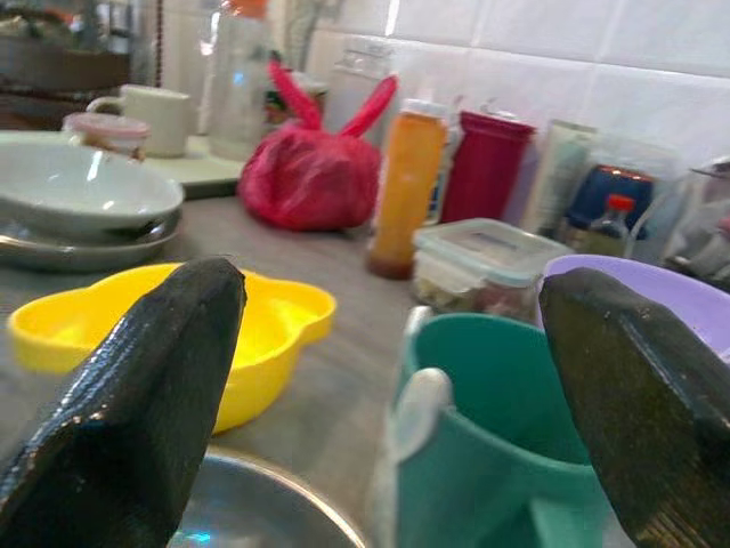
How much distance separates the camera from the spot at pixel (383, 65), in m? 0.759 metres
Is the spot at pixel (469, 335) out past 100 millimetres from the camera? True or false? True
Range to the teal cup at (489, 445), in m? 0.123 metres
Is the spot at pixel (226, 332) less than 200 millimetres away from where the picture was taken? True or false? True
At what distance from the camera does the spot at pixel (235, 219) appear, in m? 0.546 metres
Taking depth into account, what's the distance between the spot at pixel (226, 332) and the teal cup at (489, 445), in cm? 7.8 centimetres
